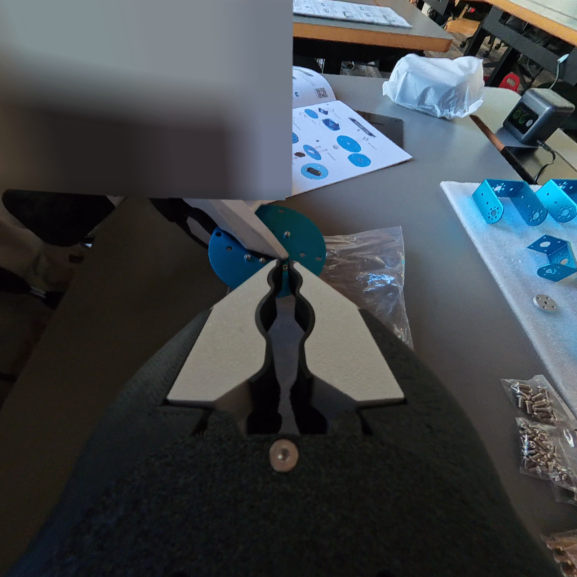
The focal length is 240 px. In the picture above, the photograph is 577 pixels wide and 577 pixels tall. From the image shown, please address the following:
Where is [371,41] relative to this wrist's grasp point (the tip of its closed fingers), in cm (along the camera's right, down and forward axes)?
(27.0, -78.9, 63.5)

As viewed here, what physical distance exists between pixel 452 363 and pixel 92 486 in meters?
0.249

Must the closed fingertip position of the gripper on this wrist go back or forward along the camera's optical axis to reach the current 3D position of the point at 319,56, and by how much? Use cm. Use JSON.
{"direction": "forward", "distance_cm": 68.7}

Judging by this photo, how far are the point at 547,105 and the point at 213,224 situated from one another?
0.587 metres

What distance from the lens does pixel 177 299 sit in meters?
0.228

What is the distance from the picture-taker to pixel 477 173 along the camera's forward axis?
0.379 m

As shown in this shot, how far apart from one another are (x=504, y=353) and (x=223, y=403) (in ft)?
0.881

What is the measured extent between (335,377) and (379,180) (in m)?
0.356

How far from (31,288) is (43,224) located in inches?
3.47

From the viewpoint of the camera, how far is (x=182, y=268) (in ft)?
0.811

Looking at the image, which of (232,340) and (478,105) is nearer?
(232,340)

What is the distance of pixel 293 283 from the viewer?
126 mm

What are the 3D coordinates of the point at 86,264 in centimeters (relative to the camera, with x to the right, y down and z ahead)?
(-20.2, -2.4, 24.1)

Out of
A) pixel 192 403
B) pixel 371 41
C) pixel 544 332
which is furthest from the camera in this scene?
pixel 371 41

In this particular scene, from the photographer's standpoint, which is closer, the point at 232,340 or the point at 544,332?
the point at 232,340

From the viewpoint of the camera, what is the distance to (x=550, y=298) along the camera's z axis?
0.817 feet

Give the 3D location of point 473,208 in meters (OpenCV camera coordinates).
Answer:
(0.249, -0.107, 0.325)

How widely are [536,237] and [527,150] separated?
0.256 m

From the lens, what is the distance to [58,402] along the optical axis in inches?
6.97

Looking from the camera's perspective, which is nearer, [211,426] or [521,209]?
[211,426]

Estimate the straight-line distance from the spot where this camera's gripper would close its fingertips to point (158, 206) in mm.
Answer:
143

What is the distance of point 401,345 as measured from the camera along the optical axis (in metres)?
0.080

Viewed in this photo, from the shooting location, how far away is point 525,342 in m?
0.230

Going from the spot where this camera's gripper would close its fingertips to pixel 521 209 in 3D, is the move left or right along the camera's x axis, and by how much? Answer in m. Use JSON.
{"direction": "right", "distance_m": 0.312}

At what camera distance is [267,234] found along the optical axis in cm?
15.6

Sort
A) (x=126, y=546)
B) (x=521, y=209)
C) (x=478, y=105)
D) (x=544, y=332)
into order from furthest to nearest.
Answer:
(x=478, y=105) > (x=521, y=209) > (x=544, y=332) > (x=126, y=546)

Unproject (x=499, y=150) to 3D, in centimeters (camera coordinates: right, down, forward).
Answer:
(38.5, -25.3, 44.3)
